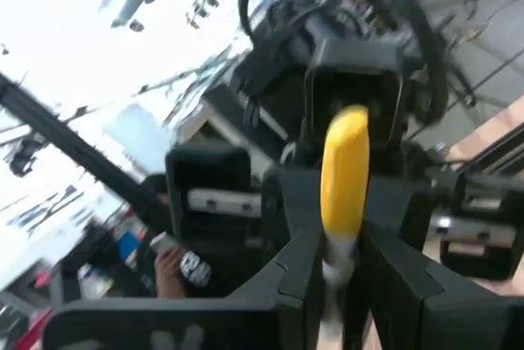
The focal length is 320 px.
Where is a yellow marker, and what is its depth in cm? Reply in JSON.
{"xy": [345, 150], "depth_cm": 8.1}
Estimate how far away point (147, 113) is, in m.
3.800
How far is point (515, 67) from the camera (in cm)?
225.6
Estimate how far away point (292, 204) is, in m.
0.142
